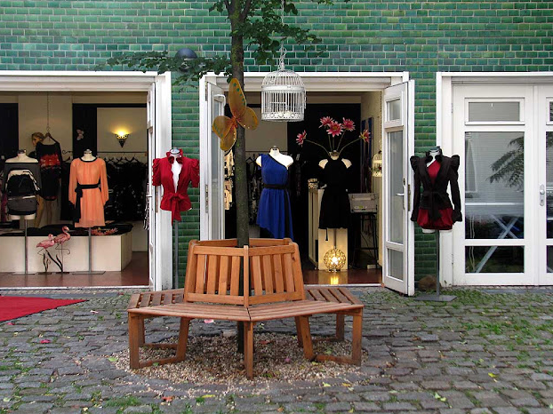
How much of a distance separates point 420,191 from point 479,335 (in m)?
2.12

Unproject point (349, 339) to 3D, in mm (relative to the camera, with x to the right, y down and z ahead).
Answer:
(544, 985, 6088)

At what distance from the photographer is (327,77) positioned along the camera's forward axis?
8318 mm

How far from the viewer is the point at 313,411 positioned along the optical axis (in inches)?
171

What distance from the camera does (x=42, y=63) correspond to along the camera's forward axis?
26.8ft

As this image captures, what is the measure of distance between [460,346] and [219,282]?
188 cm

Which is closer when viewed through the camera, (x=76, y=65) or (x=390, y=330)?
(x=390, y=330)

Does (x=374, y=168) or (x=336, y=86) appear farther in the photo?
(x=374, y=168)

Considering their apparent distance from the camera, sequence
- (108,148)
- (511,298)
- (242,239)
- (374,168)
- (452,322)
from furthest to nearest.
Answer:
(108,148), (374,168), (511,298), (452,322), (242,239)

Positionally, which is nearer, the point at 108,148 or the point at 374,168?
the point at 374,168

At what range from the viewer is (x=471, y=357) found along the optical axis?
5.53 meters

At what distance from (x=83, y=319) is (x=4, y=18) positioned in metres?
3.24

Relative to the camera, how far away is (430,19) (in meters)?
8.35

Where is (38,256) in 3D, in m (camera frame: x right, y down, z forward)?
(-2.91, 0.60, 10.05)

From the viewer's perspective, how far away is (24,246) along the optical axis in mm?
10054

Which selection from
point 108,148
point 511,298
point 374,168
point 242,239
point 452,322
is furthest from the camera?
point 108,148

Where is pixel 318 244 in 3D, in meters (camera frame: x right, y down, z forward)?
(0.53, 0.47, 10.30)

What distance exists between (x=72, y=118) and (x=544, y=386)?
9311 millimetres

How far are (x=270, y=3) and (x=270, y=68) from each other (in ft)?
8.56

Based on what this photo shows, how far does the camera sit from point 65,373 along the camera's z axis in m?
5.12

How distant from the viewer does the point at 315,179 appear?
10979 millimetres

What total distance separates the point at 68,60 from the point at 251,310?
419 centimetres

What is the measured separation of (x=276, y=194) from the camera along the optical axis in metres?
9.48
